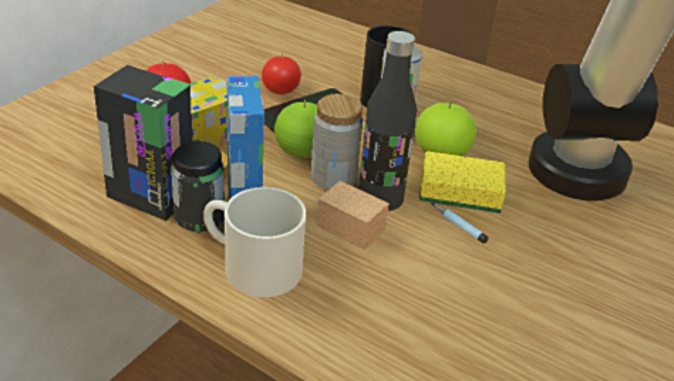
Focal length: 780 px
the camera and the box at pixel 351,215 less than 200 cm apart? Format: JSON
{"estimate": true}
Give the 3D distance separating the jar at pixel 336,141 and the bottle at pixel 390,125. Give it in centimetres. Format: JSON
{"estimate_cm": 8.1}
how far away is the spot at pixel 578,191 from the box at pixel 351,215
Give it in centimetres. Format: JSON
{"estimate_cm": 31.8}
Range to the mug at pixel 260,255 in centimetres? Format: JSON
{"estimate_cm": 83.3}
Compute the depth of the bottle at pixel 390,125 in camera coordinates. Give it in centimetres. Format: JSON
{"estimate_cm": 92.9}
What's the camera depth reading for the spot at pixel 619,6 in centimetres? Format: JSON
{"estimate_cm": 89.4}
